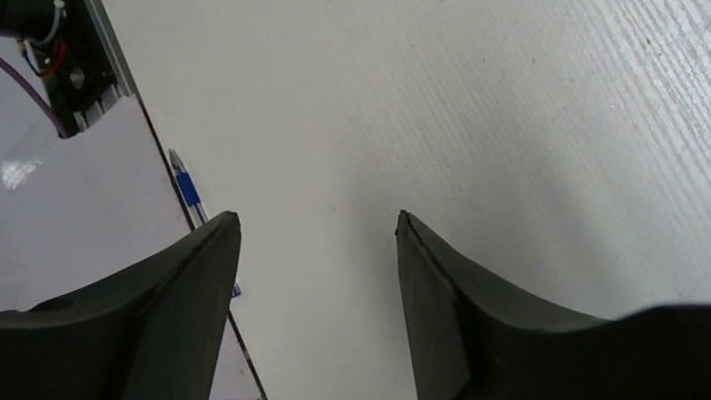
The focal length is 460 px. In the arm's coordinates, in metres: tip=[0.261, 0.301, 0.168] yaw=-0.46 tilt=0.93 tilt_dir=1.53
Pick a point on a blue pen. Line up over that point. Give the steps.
Blue pen: at (183, 177)
Where the gripper would land: (449, 185)
Error right in the image: about -0.228 m
Error up in the image: about -0.005 m
Image right, in the arm's axes = (cos(yaw), sin(yaw)) = (cos(-0.46), sin(-0.46)) = (0.896, -0.444)
Image up, in the arm's axes = (-sin(yaw), cos(yaw)) = (0.444, 0.896)
Move = error right * image right + error up * image up = -0.228 * (0.896, -0.444) + (-0.005) * (0.444, 0.896) = (-0.207, 0.097) m
Goal = tip + move = (0.261, 0.301) + (-0.207, 0.097) = (0.054, 0.398) m
Distance to move = sqrt((-0.207)^2 + 0.097^2) = 0.229 m
Already lined up (within 0.02 m)? 0.229 >= 0.02, so no
